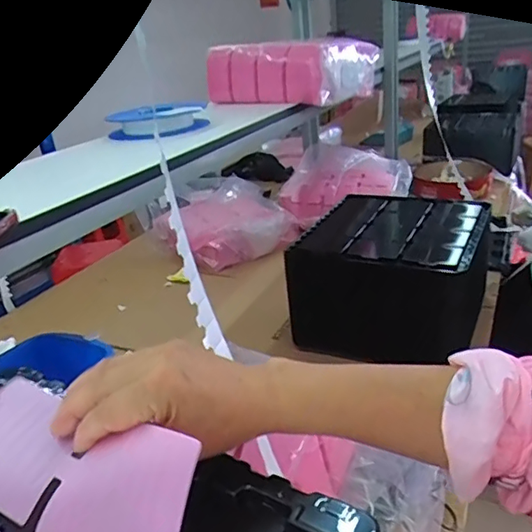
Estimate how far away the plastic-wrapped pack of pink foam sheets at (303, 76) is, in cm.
130.7
